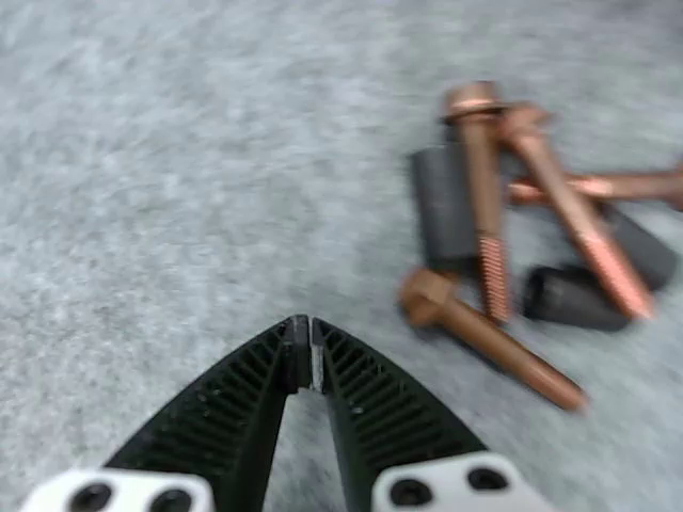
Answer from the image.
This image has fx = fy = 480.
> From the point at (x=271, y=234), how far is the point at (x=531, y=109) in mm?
I get 88mm.
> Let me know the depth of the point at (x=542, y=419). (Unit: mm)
Maybe 150mm.
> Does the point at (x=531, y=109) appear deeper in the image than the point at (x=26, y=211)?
yes
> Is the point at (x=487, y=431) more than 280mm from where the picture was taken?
no
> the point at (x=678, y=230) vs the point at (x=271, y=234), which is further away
The point at (x=678, y=230) sits farther back.
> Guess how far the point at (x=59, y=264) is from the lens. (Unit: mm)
About 129mm.
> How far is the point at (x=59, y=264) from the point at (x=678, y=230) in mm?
roughly 190mm
